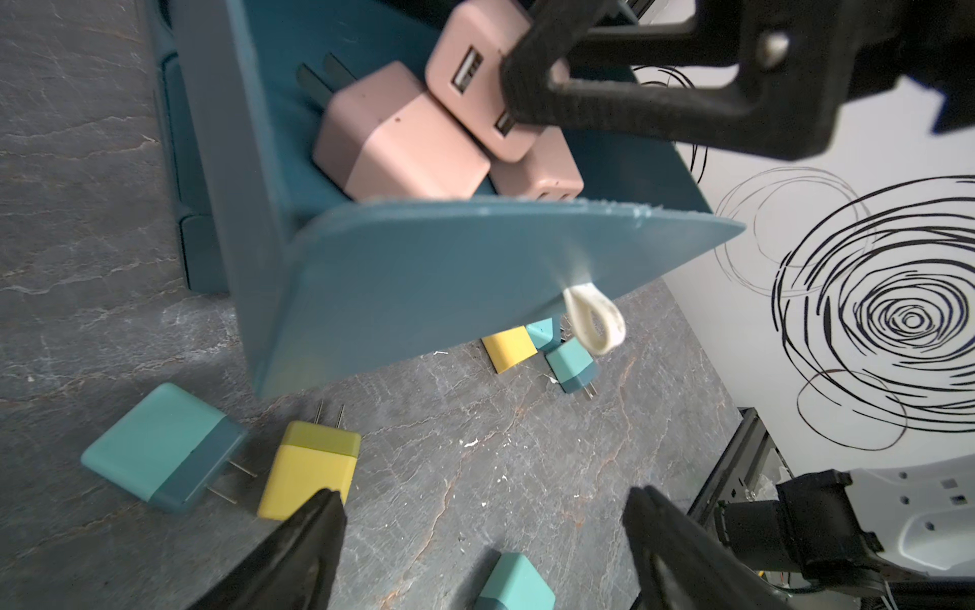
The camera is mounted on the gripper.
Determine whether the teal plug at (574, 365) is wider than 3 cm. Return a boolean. true
